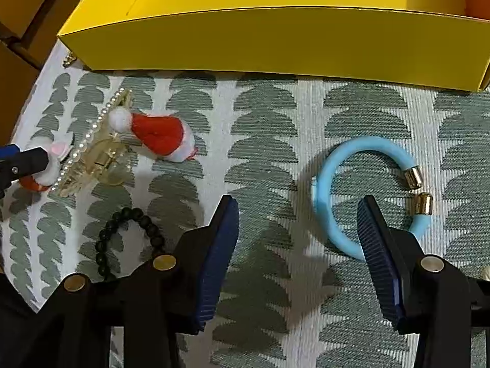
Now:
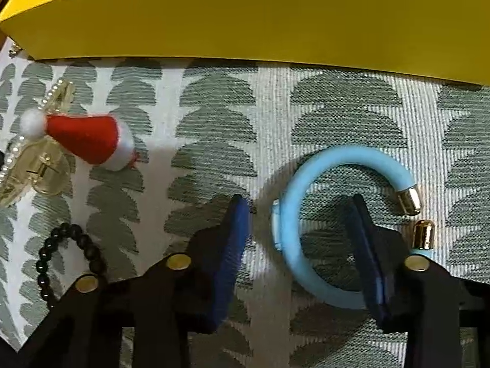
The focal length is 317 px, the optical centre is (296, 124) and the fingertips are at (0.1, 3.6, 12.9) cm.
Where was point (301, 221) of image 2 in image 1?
[332, 195]
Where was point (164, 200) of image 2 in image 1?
[222, 184]
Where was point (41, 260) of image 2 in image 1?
[100, 240]
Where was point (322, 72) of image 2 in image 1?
[347, 84]
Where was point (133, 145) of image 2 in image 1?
[193, 141]
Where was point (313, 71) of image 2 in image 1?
[340, 83]
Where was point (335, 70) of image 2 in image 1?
[357, 82]
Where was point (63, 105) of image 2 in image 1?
[124, 110]
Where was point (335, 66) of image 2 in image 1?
[357, 79]
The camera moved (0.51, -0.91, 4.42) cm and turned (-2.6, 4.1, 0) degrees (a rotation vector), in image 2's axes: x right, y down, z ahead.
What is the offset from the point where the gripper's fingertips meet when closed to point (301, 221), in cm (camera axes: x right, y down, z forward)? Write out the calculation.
Same point in image 1: (332, 195)
Lens distortion: small
With the camera's turn undone = (332, 195) rotated by (2.6, -4.1, 0) degrees = (309, 180)
Disparity in y = 180 - 221 = -41 px
Pixels from centre = 180 - 124 = 56 px
Depth = (focal length * move down - pixels from centre * move ahead) / disparity = (317 * (-0.91) - 56 * 4.42) / (-41) = (-288.47 - 247.52) / (-41) = -535.99 / (-41) = 13.1 cm
Right of the camera = (x - centre x) * depth / focal length = (301 - 296) * 13.1 / 317 = 0.2 cm
Down from the camera = (y - centre y) * depth / focal length = (221 - 124) * 13.1 / 317 = 4.0 cm
Offset = (right, down, depth) - fingertips = (0.2, 4.0, 13.1) - (0.1, 3.6, 12.9) = (0.1, 0.4, 0.2) cm
Between the fingers? yes
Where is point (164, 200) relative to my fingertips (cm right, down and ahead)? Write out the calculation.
Same point in image 1: (222, 184)
Lens distortion: too large to triangulate
Depth ~ 14.1 cm
Right of the camera ~ -6.4 cm
Down from the camera ~ 3.7 cm
Offset = (right, down, depth) - fingertips = (-6.4, 3.7, 14.1) - (0.1, 3.6, 12.9) = (-6.5, 0.1, 1.2) cm
Between the fingers? no
